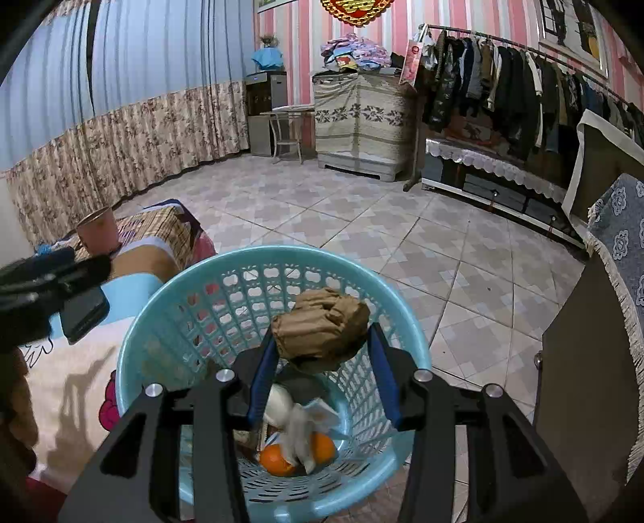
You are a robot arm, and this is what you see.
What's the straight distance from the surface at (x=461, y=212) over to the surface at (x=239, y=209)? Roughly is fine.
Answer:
approx. 147 centimetres
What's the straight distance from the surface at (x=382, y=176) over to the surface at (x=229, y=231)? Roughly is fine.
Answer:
approx. 126 centimetres
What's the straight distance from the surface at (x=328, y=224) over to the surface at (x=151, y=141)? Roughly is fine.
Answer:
approx. 211 centimetres
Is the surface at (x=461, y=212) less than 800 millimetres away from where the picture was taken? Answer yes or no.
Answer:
no
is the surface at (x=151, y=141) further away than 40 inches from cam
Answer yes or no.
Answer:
yes
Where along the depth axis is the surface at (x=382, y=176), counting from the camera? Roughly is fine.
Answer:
approx. 187 centimetres
